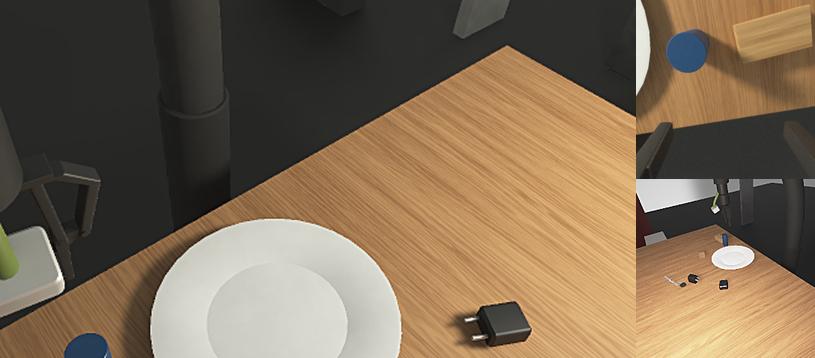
Need to know if the block at pixel <774, 34> is further from the camera than the cylinder at pixel <688, 50>.
Yes
The spot at <670, 49> to the block at pixel <774, 34>, how far?
10.6 cm
Which sits in front relative to the camera, the spot at <767, 28> or the spot at <674, 142>?
The spot at <767, 28>
Can you tell if the spot at <670, 49> is closer to the camera than the spot at <671, 110>?
Yes
Tell me the distance from the viewpoint to the spot at <755, 101>.
23.0 cm
